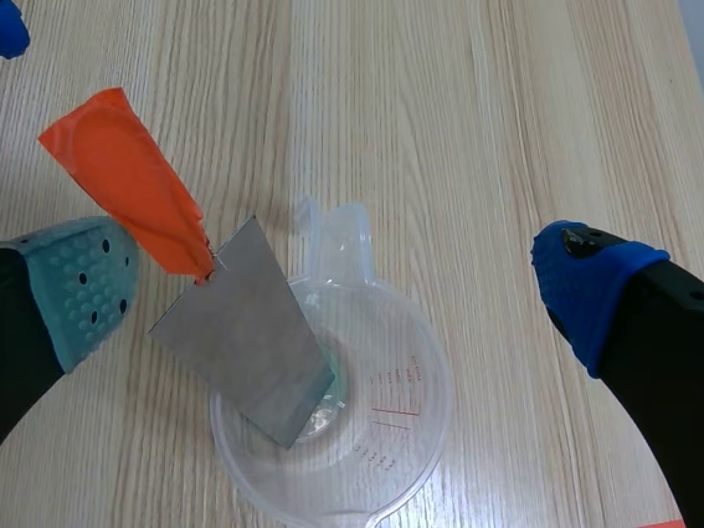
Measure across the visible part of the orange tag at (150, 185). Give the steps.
Actual size ≈ 1.5 cm
Endpoints: (109, 214), (173, 170)
Size in pixels = sqrt((173 - 109)^2 + (214 - 170)^2) = 78 px
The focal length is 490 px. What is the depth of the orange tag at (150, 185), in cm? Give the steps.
Distance = focal length * actual size / size in pixels = 490 * 1.5 / 78 = 9.4 cm
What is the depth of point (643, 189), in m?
0.393
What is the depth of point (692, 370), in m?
0.071
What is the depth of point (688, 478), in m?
0.074
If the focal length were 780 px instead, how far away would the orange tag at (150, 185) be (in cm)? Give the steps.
Distance = focal length * actual size / size in pixels = 780 * 1.5 / 78 = 15.0 cm
